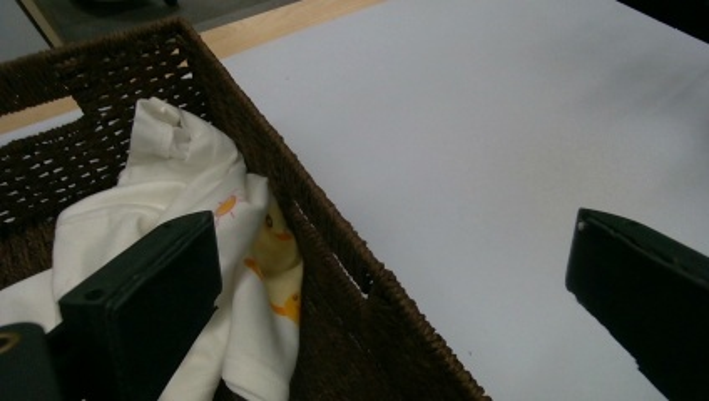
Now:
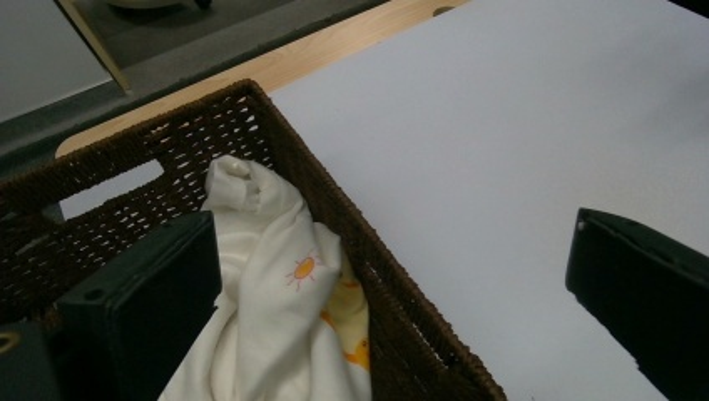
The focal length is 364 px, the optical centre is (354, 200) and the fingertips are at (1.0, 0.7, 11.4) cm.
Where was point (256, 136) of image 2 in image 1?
[191, 86]
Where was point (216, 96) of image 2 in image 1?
[141, 30]
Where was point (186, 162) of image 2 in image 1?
[109, 106]
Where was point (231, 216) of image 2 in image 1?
[159, 166]
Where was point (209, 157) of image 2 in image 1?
[137, 104]
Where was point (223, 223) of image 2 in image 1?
[149, 173]
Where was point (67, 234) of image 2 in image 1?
out of view
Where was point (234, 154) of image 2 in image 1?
[165, 101]
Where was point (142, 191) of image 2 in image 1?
[57, 134]
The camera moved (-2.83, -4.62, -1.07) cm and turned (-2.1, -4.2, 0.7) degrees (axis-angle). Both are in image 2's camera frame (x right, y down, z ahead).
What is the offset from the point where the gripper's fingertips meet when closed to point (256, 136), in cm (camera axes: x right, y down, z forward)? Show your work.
Same point in image 1: (191, 86)
Lens distortion: small
Without the rotation = (191, 86) rotated by (2.1, 4.2, -0.7) degrees = (219, 77)
Shift in y = 77 - 136 = -59 px
Pixels from centre = 77 - 200 = -123 px
Depth = (focal length * move down - pixels from centre * move ahead) / shift = (364 * (-4.62) - (-123) * (-1.07)) / (-59) = (-1681.68 - 131.61) / (-59) = -1813.29 / (-59) = 30.7 cm
Right of the camera = (x - centre x) * depth / focal length = (256 - 354) * 30.7 / 364 = -8.3 cm
Down from the camera = (y - centre y) * depth / focal length = (136 - 200) * 30.7 / 364 = -5.4 cm
From the fingertips = (right, down, depth) - fingertips = (-8.3, -5.4, 30.7) - (1.0, 0.7, 11.4) = (-9.3, -6.1, 19.3) cm
Between the fingers? no
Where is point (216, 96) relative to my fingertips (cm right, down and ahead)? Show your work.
Same point in image 1: (141, 30)
Lens distortion: small
Without the rotation = (141, 30) rotated by (2.1, 4.2, -0.7) degrees = (170, 23)
Shift in y = 23 - 96 = -73 px
Pixels from centre = 23 - 200 = -177 px
Depth = (focal length * move down - pixels from centre * move ahead) / shift = (364 * (-4.62) - (-177) * (-1.07)) / (-73) = (-1681.68 - 189.39) / (-73) = -1871.07 / (-73) = 25.6 cm
Right of the camera = (x - centre x) * depth / focal length = (216 - 354) * 25.6 / 364 = -9.7 cm
Down from the camera = (y - centre y) * depth / focal length = (96 - 200) * 25.6 / 364 = -7.3 cm
From the fingertips = (right, down, depth) - fingertips = (-9.7, -7.3, 25.6) - (1.0, 0.7, 11.4) = (-10.7, -8.0, 14.2) cm
Between the fingers? no
